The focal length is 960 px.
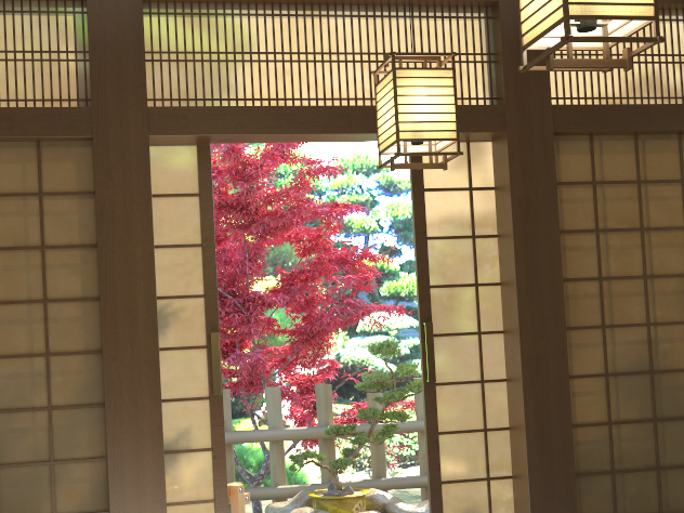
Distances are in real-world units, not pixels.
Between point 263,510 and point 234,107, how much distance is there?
4727 mm

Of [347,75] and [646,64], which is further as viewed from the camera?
[646,64]

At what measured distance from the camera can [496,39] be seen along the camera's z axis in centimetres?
504

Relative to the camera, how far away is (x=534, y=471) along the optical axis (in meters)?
4.79

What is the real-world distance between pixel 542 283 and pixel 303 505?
282 cm

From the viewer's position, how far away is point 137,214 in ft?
14.5

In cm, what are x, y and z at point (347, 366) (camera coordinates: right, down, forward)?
(7, 128, 1117)

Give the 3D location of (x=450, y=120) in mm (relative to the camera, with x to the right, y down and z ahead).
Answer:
(363, -455, 3301)

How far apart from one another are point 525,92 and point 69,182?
7.58 ft

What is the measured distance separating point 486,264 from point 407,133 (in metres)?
1.93

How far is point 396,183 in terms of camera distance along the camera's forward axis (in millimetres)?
11459

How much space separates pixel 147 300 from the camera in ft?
14.4

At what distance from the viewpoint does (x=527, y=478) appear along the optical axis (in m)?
4.78

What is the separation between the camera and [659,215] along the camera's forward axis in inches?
205

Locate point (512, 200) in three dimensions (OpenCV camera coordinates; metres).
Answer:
(0.85, -0.28, 4.91)

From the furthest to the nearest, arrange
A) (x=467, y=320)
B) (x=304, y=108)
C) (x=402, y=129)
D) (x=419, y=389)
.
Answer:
(x=419, y=389) → (x=467, y=320) → (x=304, y=108) → (x=402, y=129)

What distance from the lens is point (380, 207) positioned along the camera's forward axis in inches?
449

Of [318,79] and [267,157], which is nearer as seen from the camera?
[318,79]

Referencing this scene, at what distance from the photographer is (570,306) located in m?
5.03

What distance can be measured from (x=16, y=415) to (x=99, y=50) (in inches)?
68.3

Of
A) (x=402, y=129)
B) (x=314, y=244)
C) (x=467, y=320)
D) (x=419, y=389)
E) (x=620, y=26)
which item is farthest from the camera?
(x=314, y=244)

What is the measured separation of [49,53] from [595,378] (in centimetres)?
316
